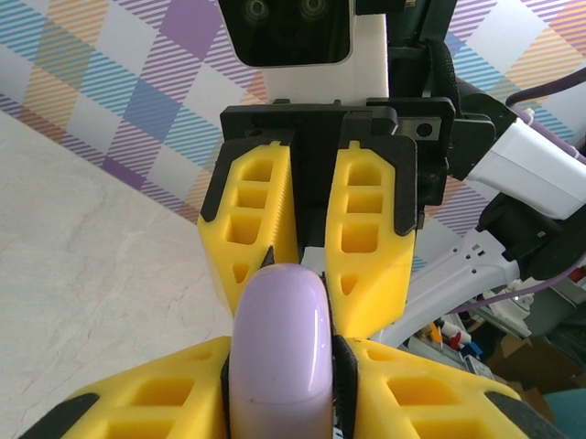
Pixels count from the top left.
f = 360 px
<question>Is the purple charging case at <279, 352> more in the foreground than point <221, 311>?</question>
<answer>yes</answer>
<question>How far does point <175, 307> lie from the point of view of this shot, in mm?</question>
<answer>Estimated at 508 mm.</answer>
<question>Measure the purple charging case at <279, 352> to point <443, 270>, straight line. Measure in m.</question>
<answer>approx 0.412 m</answer>
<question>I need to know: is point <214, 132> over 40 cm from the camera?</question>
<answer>yes</answer>
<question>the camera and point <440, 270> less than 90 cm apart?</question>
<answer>yes</answer>
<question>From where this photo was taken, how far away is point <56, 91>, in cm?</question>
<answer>67.1 cm or so.</answer>
